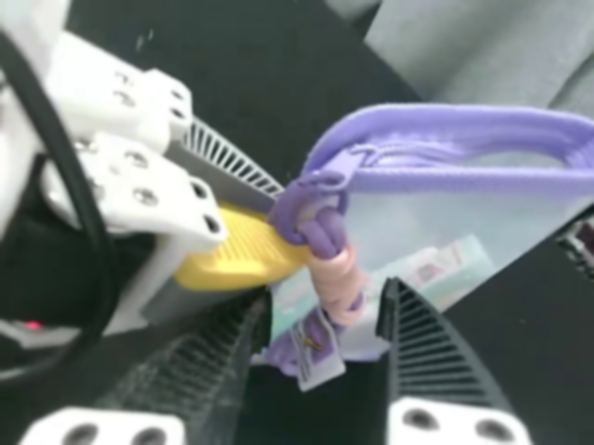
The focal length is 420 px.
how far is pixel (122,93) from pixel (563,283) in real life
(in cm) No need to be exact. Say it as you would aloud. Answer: forty-three centimetres
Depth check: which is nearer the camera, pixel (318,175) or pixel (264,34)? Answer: pixel (318,175)
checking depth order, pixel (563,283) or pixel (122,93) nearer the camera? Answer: pixel (122,93)
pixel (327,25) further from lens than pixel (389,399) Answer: yes
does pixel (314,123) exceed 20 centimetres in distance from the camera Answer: yes
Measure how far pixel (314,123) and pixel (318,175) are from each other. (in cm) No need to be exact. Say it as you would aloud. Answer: twenty-nine centimetres
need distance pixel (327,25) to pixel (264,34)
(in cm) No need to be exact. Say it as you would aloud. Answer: eight centimetres
